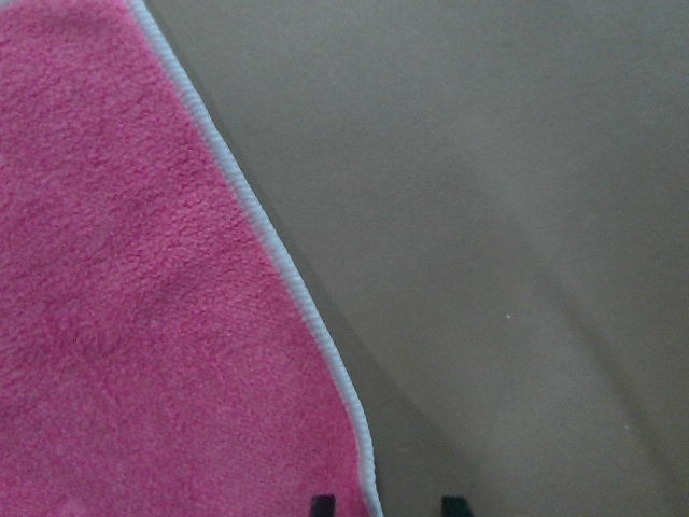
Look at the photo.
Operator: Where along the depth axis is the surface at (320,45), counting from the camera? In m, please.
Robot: It's roughly 0.178 metres from the lens.
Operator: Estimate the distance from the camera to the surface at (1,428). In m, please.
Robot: Roughly 0.180 metres.
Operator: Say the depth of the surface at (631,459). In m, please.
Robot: It's about 0.172 metres away.
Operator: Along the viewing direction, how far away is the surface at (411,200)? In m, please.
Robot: It's about 0.176 metres away.
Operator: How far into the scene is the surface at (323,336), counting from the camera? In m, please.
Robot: That's 0.175 metres.
